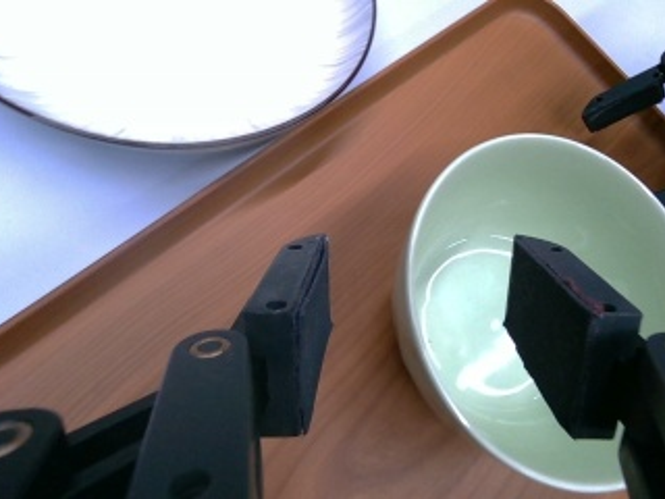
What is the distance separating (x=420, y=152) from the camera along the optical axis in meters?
0.269

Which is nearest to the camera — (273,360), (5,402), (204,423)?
(204,423)

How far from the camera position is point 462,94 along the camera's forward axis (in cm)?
28.8

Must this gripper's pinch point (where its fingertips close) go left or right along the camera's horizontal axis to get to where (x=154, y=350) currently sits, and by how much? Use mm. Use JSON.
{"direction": "left", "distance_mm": 97}

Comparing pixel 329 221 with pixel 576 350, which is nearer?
pixel 576 350

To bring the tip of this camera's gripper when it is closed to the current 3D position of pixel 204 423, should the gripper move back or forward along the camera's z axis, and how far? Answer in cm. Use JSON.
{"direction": "back", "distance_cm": 5.5}

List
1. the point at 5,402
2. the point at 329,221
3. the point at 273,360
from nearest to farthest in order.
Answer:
the point at 273,360 → the point at 5,402 → the point at 329,221

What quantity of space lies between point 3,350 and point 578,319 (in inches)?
7.58

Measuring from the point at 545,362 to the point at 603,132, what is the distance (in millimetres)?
285

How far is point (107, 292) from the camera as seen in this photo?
7.79 inches

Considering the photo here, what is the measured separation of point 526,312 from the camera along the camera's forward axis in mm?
93

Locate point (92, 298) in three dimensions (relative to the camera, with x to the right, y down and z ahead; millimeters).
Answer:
(-98, 20, 194)

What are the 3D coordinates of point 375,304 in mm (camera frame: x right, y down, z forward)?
(23, 29, 237)

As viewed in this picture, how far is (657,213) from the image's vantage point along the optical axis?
0.652ft

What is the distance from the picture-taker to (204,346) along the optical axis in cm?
7.1

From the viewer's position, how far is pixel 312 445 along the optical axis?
0.684 ft

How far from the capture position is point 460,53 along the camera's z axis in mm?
297

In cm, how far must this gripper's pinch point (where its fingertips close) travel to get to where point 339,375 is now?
12.6

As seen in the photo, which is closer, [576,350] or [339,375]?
[576,350]

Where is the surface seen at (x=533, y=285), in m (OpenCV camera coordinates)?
(0.042, 0.008, 0.090)

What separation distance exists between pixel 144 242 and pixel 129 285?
0.020m

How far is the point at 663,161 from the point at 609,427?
1.045 ft

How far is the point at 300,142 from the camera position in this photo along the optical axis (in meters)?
0.247

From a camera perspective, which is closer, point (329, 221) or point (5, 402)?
point (5, 402)

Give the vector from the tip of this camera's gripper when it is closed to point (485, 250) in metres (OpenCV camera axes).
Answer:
(0.064, -0.006, 0.133)

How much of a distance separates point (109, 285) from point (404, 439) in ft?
0.503
